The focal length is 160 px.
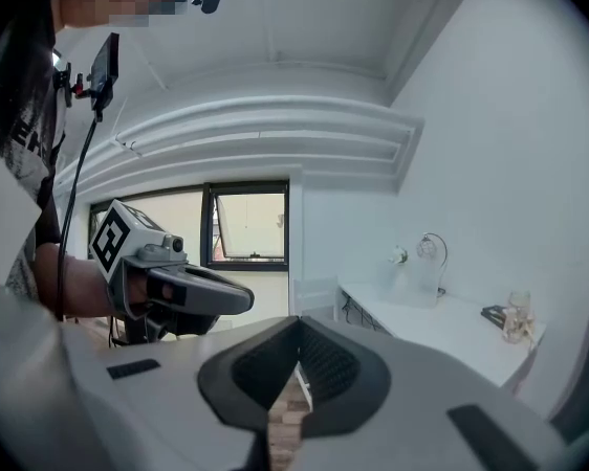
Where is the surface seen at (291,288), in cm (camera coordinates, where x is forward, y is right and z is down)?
(120.8, -2.1, 41.8)

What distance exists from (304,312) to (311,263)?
40.8 centimetres

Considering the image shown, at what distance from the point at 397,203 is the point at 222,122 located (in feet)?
5.496

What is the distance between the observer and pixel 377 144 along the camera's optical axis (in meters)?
1.276

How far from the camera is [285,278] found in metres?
1.547

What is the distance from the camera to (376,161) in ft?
4.550

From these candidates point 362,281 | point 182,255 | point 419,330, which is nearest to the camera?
point 182,255

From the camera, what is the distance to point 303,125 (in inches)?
42.63

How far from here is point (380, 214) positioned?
1.347 m

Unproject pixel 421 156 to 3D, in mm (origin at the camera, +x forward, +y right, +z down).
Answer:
(961, 980, -627)

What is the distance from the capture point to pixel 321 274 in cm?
131.5

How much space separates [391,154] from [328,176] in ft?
2.375

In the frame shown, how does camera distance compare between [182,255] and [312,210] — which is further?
[312,210]

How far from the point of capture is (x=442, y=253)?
79.1 cm

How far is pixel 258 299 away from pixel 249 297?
1.536 m

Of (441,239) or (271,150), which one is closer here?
(441,239)

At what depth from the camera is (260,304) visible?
152.3 centimetres

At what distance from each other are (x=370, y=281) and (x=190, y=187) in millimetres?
2162

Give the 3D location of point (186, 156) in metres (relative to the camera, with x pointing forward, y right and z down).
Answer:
(1.387, -1.129, -0.835)

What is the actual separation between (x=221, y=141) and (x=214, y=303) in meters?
1.587

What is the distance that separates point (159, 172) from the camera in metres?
1.398

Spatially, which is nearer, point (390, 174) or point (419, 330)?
point (419, 330)

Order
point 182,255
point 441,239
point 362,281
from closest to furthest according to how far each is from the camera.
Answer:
point 182,255 < point 441,239 < point 362,281
